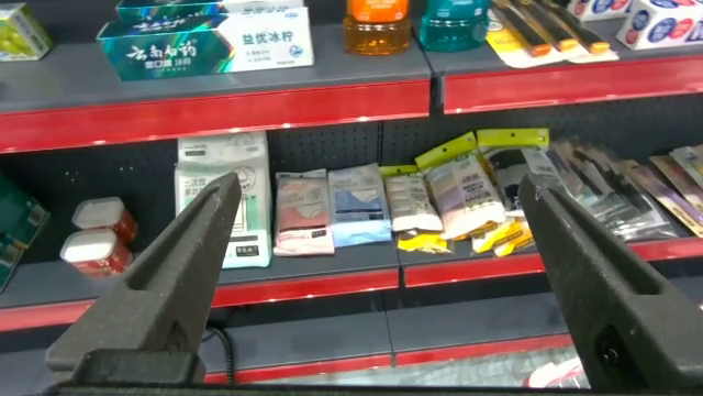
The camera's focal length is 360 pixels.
Operator: Determine the additional camera distance of the surface at (338, 328) over the surface at (267, 105). (in centimetres) Tell me briefly.
Robot: Something like 66 centimetres.
Operator: Determine the additional camera distance of the surface at (358, 202) over the surface at (458, 109). (in centimetres) Tell me briefly.
Robot: Something like 35 centimetres.
Operator: Determine the additional camera distance of the surface at (243, 293) over the surface at (439, 83). (in centimetres) Tell me briefly.
Robot: Something like 32 centimetres.
Operator: Range to the surface at (29, 375), in centimetres? Answer in a sentence.
Robot: It's roughly 94 centimetres from the lens.
